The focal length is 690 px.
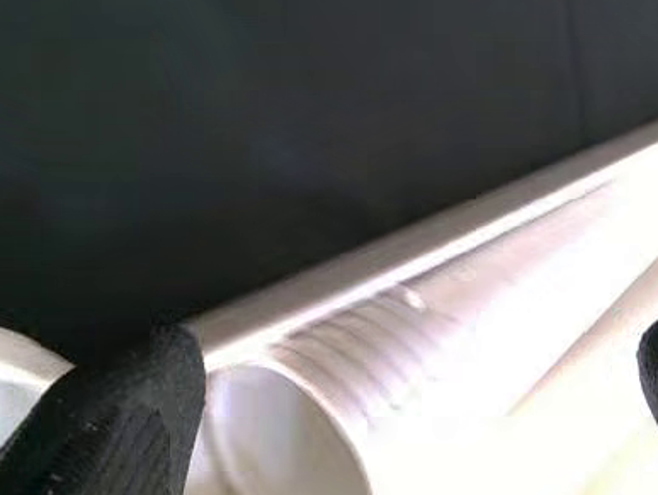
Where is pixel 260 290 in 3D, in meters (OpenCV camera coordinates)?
(-0.014, 0.009, 0.144)

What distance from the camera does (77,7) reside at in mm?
120

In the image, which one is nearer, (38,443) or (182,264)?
(38,443)

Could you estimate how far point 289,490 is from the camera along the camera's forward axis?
121 mm

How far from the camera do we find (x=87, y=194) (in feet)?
0.393

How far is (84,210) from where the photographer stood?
0.119 metres

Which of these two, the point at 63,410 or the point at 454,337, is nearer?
the point at 63,410

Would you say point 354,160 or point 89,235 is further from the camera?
point 354,160

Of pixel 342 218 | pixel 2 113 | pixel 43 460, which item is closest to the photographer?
pixel 43 460

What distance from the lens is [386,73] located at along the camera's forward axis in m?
0.173

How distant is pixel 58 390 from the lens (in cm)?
7.5

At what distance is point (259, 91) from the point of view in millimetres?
145

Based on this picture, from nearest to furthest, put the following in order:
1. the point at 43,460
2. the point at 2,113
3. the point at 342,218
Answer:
the point at 43,460 < the point at 2,113 < the point at 342,218

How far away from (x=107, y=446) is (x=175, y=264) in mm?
66

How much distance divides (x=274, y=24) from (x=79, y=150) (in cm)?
5.2

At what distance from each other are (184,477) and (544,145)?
17.3 centimetres

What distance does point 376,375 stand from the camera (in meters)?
0.116

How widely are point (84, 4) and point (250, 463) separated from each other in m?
0.084

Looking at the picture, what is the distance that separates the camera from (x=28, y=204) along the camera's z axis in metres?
0.113

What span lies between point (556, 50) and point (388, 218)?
10.5 cm

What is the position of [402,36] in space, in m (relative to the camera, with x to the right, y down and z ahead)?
(0.019, -0.054, 0.177)

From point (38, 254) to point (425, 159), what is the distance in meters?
0.103

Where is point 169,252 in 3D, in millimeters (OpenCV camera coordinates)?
(-30, 1, 132)
